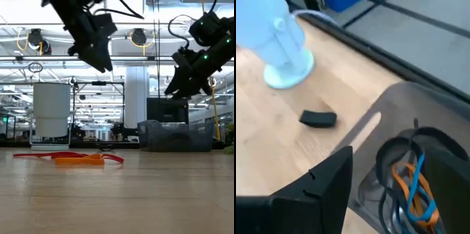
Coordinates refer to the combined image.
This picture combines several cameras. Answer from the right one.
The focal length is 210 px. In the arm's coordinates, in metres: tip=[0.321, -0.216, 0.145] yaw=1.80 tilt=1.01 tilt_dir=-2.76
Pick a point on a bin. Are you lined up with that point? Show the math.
Bin: pixel (419, 97)
Going straight down, the gripper lands at: (407, 208)
Gap right in the image ≈ 0.027 m
Gap up in the image ≈ 0.107 m
Image right, in the arm's axes = (cos(yaw), sin(yaw)) = (cos(1.80), sin(1.80)) = (-0.227, 0.974)
Image up, in the arm's axes = (-sin(yaw), cos(yaw)) = (-0.974, -0.227)
Move = gap right * image right + gap up * image up = 0.027 * (-0.227, 0.974) + 0.107 * (-0.974, -0.227) = (-0.110, 0.002) m
New position = tip + move = (0.321, -0.216) + (-0.110, 0.002) = (0.211, -0.214) m
Length of the move = sqrt((-0.110)^2 + 0.002^2) = 0.110 m
Lined up (within 0.02 m)? 0.110 >= 0.02, so no
